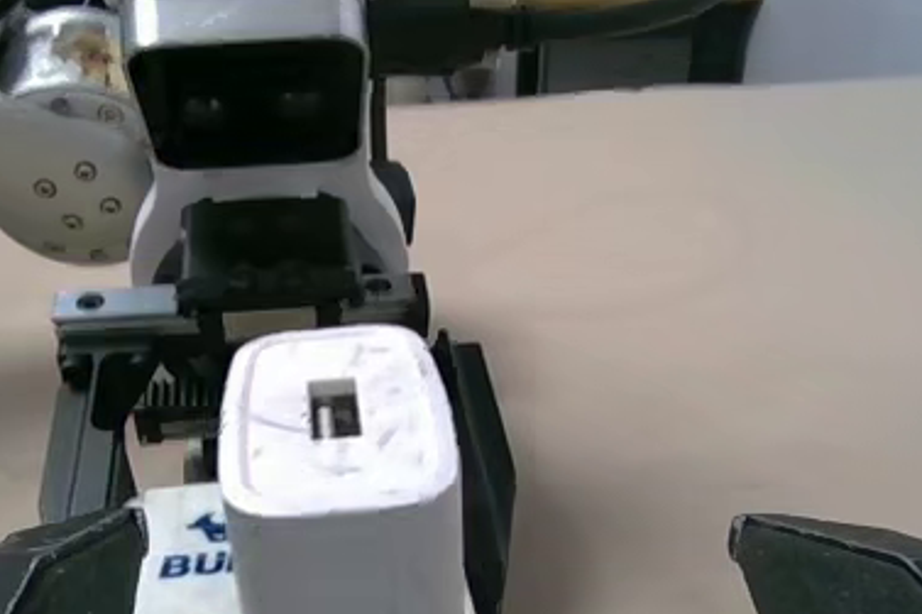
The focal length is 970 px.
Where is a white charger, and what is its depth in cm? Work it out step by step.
Pixel: (343, 593)
Opposite edges: (239, 593), (463, 576)
Apparent size = sqrt((463 - 239)^2 + (593 - 576)^2) = 225 px
True size: about 2.4 cm
Distance = focal length * true size / apparent size = 970 * 2.4 / 225 = 10.3 cm
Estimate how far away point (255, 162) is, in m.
0.203
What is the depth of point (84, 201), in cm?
27.8
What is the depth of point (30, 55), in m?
0.264
